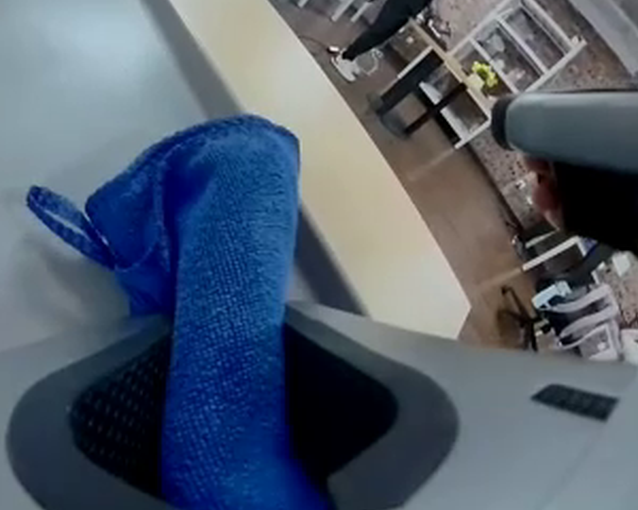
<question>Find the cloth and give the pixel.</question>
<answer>(222, 245)</answer>
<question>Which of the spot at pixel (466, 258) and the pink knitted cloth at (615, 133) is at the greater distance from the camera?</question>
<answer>I can't spot any pink knitted cloth.</answer>
